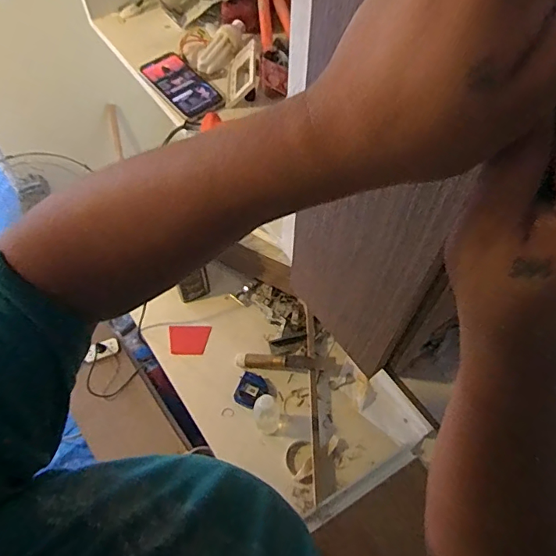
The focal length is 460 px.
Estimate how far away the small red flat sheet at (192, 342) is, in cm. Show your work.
Edges: (168, 331), (211, 331)
Actual size ≈ 11.3 cm
Size in the image = 211 - 168 = 43 px
Depth = focal length * actual size / size in the image = 460 * 11.3 / 43 = 120.9 cm
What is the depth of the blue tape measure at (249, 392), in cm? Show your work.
Edges: (260, 375), (245, 407)
Actual size ≈ 8.7 cm
Size in the image = sqrt((260 - 245)^2 + (407 - 375)^2) = 35 px
Depth = focal length * actual size / size in the image = 460 * 8.7 / 35 = 114.3 cm
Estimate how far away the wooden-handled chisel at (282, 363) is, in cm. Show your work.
Edges: (236, 359), (341, 366)
Actual size ≈ 26.6 cm
Size in the image = sqrt((341 - 236)^2 + (366 - 359)^2) = 105 px
Depth = focal length * actual size / size in the image = 460 * 26.6 / 105 = 116.5 cm
